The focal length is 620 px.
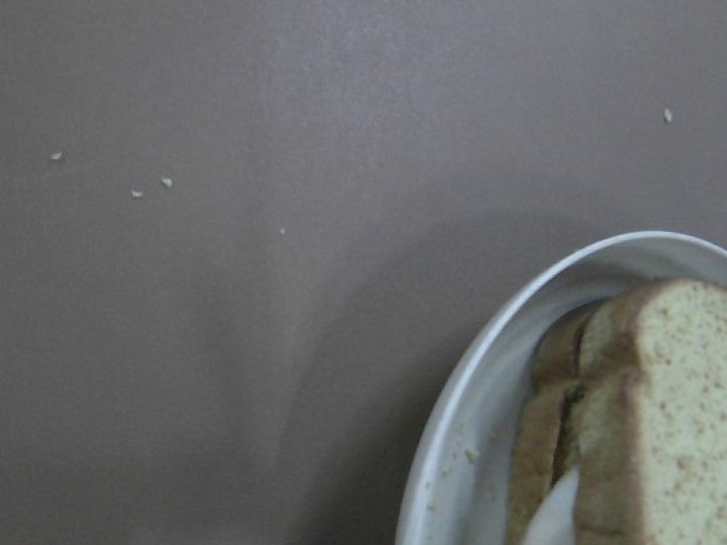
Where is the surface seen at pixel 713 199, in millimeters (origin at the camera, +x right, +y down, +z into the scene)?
(148, -31, 263)

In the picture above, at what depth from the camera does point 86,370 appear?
152mm

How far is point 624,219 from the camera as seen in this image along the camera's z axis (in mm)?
239

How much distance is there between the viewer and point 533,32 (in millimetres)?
239

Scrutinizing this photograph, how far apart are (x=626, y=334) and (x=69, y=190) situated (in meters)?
0.147

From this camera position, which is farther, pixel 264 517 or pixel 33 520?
pixel 264 517

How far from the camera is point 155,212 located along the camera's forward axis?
0.166 metres

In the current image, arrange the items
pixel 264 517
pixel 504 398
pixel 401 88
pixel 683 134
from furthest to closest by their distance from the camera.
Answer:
pixel 683 134
pixel 401 88
pixel 504 398
pixel 264 517

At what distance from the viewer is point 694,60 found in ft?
0.909

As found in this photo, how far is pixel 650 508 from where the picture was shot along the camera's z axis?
137mm

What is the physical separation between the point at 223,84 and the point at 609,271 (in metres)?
0.135

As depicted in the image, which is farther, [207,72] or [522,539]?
[207,72]

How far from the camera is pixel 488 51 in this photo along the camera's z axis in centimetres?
22.7

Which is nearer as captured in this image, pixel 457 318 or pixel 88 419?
pixel 88 419

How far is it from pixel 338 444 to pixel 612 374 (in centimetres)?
7.5

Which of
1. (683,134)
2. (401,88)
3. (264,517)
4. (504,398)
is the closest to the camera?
(264,517)

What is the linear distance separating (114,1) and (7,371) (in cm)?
10.5

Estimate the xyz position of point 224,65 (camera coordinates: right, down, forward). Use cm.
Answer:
(-4.1, -6.2, 18.3)

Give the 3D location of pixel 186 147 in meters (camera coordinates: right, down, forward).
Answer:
(-0.050, -0.035, 0.173)

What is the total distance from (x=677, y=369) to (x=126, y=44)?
17.1cm

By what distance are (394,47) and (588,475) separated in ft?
0.479

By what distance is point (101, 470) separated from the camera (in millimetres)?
149

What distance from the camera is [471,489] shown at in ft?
0.574
